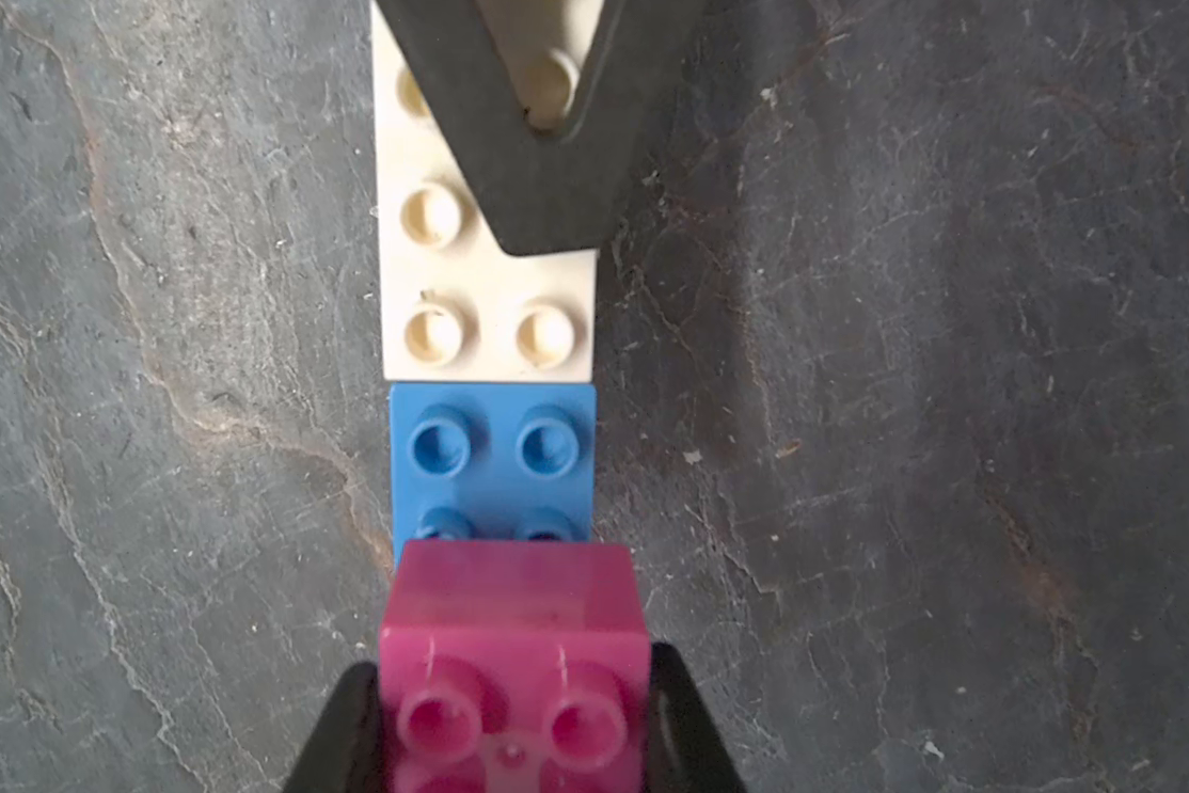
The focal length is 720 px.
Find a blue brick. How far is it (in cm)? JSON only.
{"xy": [492, 446], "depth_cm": 10.0}
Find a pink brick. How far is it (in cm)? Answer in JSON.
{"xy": [513, 623], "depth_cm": 7.9}
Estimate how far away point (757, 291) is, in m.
0.18
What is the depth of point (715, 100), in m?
0.17
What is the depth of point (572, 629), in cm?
7.9
